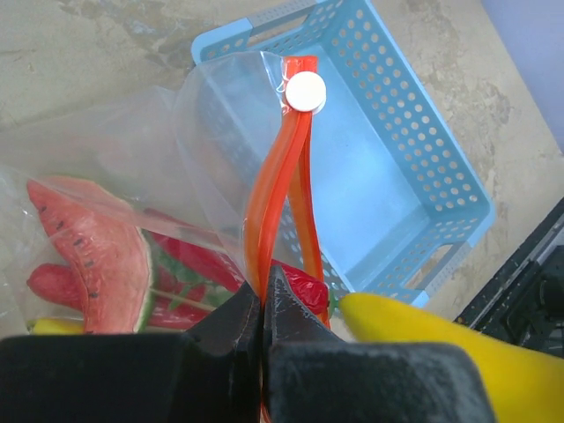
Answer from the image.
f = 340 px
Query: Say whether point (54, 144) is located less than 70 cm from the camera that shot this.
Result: Yes.
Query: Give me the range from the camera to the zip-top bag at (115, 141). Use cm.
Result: Looks like 31.5 cm.
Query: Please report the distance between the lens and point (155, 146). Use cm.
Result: Approximately 33.0 cm.
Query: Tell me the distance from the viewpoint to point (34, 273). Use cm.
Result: I'd estimate 25.9 cm.
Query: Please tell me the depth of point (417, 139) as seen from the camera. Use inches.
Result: Around 15.3 in.
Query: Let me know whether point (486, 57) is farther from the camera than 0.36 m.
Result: Yes.
